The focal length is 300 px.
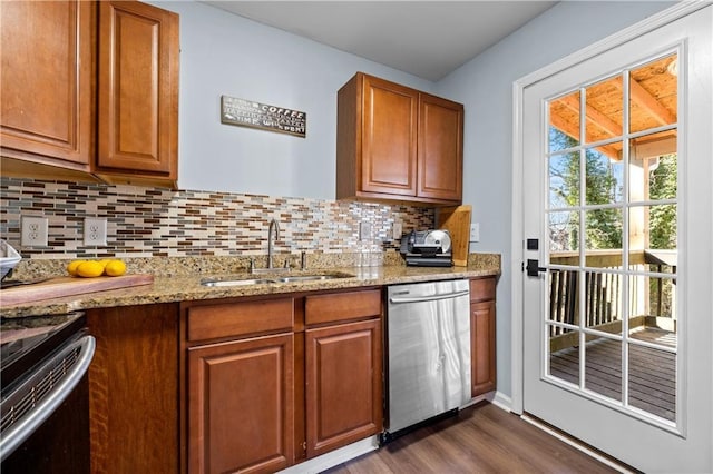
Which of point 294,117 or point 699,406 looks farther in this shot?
point 294,117

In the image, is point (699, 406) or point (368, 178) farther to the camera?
point (368, 178)

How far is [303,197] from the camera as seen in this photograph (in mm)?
2016

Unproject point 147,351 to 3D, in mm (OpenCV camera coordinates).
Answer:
(-755, 413, 1100)

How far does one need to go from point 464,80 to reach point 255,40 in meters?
1.53

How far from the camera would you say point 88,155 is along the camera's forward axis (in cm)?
123

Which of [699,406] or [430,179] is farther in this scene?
[430,179]

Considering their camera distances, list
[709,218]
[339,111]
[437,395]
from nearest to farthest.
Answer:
[709,218] → [437,395] → [339,111]

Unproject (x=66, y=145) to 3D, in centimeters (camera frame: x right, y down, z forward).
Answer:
(-110, -35, 116)

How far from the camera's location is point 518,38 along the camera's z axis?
6.40 feet

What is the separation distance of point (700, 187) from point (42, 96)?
252 centimetres

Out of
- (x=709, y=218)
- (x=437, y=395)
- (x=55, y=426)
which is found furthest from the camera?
(x=437, y=395)

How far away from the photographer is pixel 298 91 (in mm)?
2021

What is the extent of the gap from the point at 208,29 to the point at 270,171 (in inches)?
33.8

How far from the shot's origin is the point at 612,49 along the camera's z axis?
1503 millimetres

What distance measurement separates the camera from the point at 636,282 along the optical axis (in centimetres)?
143

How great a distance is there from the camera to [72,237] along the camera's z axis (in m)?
1.44

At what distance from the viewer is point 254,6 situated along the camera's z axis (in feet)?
5.78

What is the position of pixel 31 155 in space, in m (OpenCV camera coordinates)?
(-1.14, -0.29, 1.06)

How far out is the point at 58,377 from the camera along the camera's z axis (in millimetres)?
702

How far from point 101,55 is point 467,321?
2.19 meters

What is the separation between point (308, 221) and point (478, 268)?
1220 mm

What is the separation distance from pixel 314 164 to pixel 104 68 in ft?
3.71
